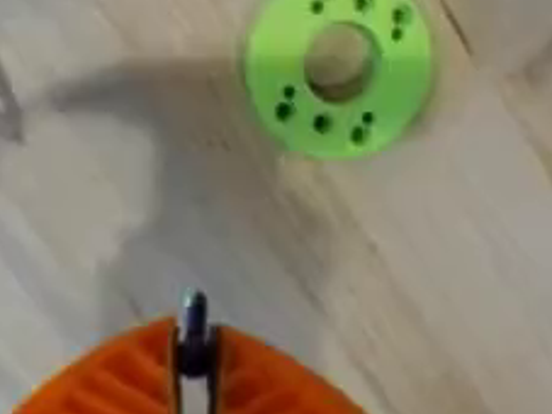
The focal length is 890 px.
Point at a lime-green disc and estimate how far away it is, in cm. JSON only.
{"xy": [327, 125], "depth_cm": 42.9}
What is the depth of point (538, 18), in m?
0.435
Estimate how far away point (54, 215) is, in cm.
44.5
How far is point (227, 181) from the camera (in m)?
0.446
